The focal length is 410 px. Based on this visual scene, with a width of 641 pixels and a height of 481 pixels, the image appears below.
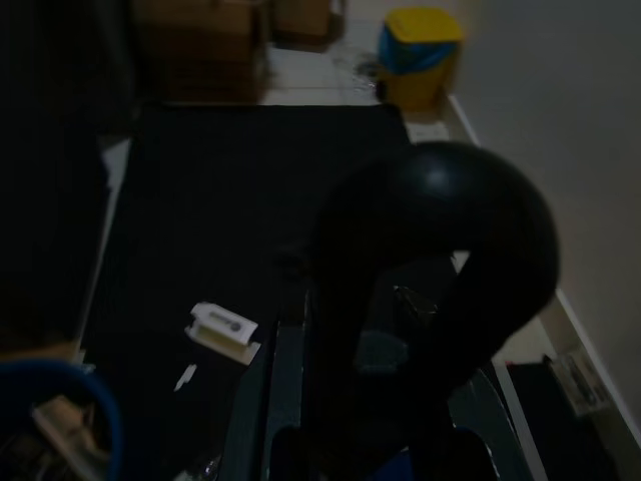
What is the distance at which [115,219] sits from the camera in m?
0.962

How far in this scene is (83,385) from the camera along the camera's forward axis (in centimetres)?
55.1

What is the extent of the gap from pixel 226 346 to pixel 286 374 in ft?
2.579

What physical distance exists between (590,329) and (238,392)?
91.8 centimetres

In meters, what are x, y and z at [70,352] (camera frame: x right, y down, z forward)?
(-0.489, 0.217, 0.780)

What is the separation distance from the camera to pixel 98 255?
0.903 metres

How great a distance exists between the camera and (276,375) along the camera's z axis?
2.79 inches

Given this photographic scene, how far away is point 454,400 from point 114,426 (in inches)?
21.76

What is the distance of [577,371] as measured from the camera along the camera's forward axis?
80.7cm

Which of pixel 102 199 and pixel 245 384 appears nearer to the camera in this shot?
pixel 245 384

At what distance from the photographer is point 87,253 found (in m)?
0.855

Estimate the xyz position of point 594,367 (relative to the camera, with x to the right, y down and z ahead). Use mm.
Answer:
(518, 245, 780)

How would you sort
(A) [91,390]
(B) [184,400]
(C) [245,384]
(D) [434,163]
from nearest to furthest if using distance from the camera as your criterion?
(D) [434,163], (C) [245,384], (A) [91,390], (B) [184,400]

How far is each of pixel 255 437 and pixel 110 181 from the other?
43.67 inches

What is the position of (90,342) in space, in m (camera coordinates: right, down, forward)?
(-0.459, 0.202, 0.797)

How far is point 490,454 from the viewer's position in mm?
61

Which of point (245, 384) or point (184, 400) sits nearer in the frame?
point (245, 384)

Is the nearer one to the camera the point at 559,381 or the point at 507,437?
the point at 507,437

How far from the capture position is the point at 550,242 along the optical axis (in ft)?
0.166

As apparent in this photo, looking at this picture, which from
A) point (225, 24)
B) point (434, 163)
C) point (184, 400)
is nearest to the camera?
point (434, 163)

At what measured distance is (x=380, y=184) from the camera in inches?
2.05

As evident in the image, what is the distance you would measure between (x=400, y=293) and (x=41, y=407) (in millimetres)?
665

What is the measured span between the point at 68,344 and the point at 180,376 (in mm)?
227
